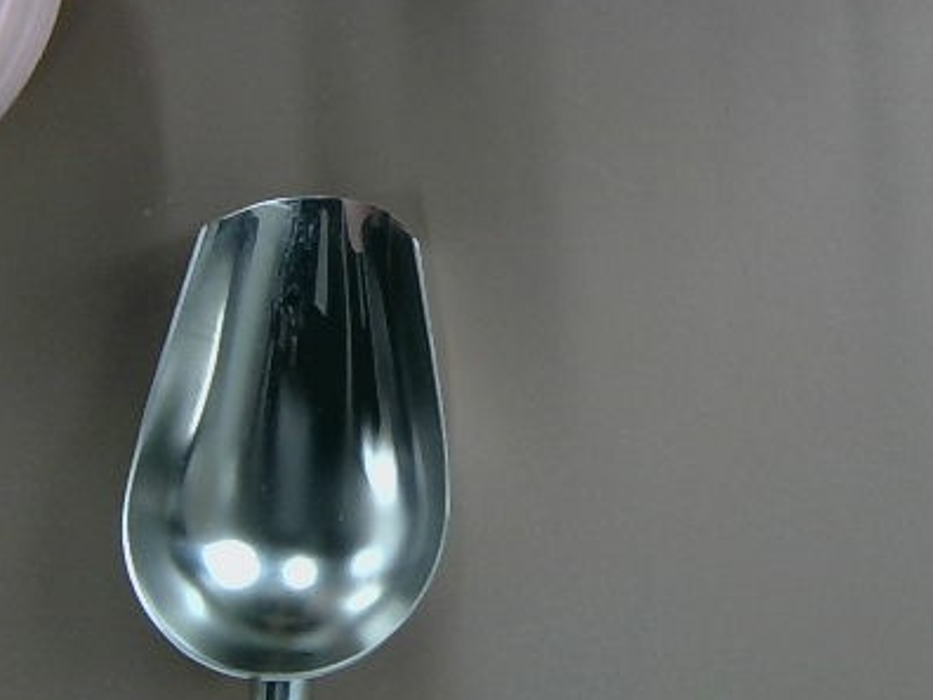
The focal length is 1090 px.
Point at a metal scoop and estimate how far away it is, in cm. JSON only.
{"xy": [286, 486], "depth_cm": 34.2}
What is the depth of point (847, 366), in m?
0.383
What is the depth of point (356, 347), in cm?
35.4
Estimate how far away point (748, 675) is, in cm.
38.2
